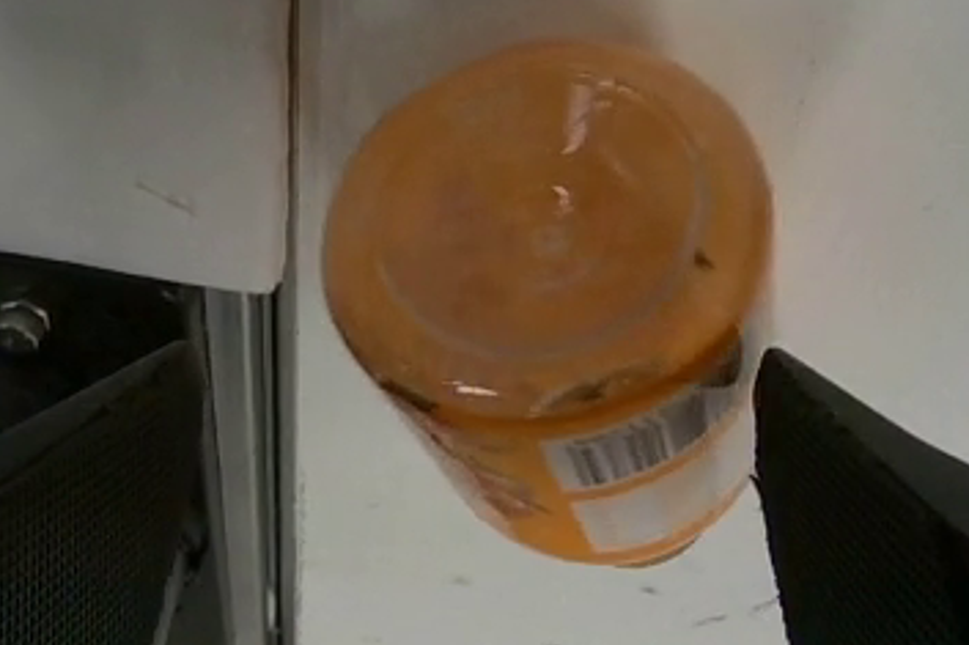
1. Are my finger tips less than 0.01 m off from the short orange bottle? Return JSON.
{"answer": false}
